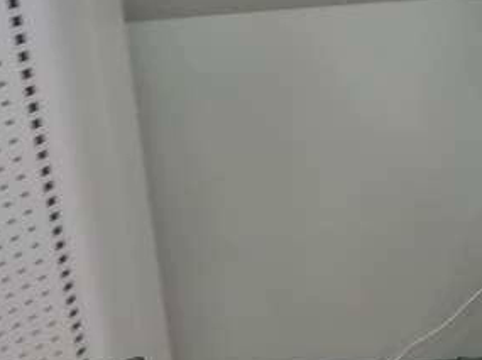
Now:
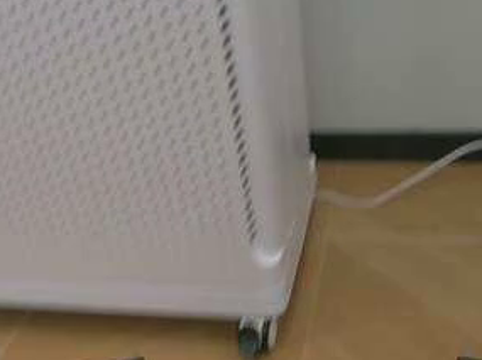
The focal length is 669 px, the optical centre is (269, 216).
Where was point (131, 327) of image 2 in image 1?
out of view
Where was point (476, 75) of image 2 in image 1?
[334, 319]
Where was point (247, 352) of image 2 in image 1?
out of view
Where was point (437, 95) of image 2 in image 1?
[301, 337]
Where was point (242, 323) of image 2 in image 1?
out of view
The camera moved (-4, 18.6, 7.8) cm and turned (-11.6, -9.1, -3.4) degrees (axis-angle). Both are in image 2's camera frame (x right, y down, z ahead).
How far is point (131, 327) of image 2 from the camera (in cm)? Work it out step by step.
In image 1: out of view, so can't triangulate
Depth by eye ~ 89.4 cm
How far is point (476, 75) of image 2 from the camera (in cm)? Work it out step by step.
In image 1: (334, 319)
Lens distortion: small
With the camera's turn undone = (334, 319) rotated by (11.6, 9.1, 3.4) degrees = (440, 190)
Disparity in y = 190 - 75 = 115 px
Pixels from centre = 190 - 216 = -26 px
Depth = (focal length * move down - pixels from centre * move ahead) / disparity = (669 * 18.6 - (-26) * 7.8) / 115 = (12443.4 - (-202.8)) / 115 = 12646.2 / 115 = 110.0 cm
